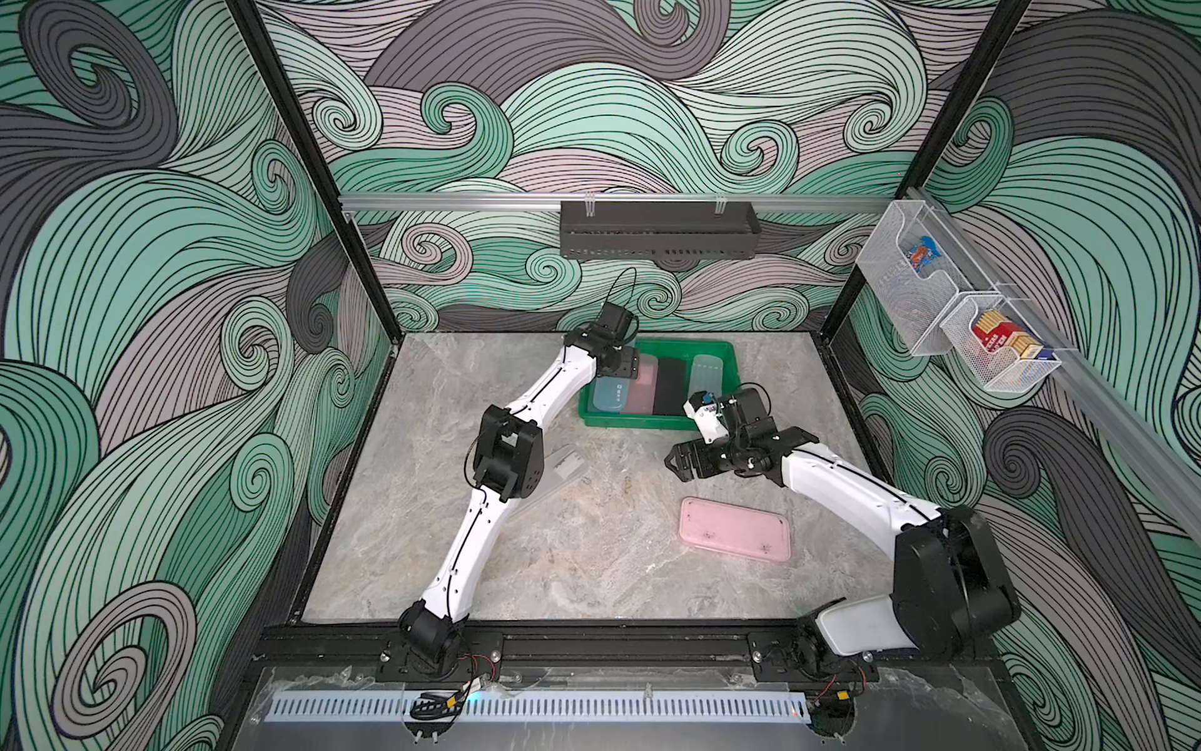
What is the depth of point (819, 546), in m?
0.870
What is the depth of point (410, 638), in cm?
65.6
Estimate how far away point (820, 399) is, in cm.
109.7
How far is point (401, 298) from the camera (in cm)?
119.5
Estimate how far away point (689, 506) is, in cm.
89.5
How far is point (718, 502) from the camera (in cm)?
91.6
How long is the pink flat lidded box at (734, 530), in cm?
21.4
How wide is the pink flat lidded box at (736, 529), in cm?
9.4
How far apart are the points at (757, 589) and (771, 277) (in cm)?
73.0
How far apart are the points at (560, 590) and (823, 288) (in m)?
0.963
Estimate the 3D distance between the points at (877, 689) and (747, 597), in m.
0.221
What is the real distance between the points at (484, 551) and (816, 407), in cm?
83.8
